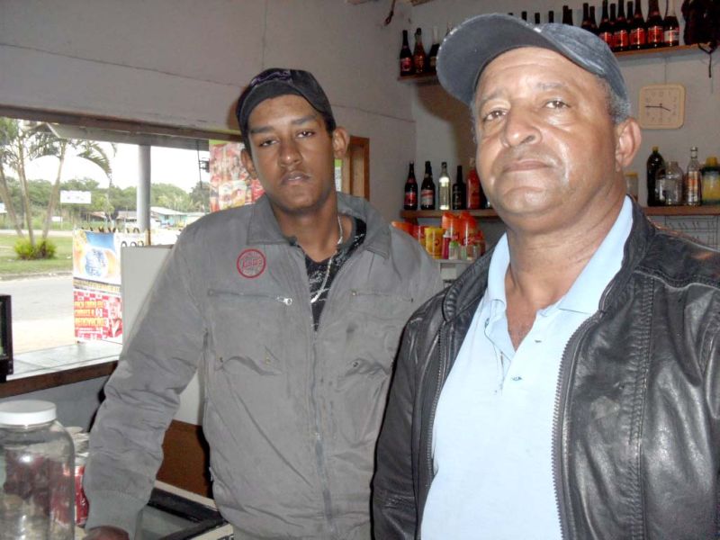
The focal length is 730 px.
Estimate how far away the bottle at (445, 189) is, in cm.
438.0
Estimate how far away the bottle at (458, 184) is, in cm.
456.9
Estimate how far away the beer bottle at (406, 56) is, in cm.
475.4
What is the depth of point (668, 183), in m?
3.91
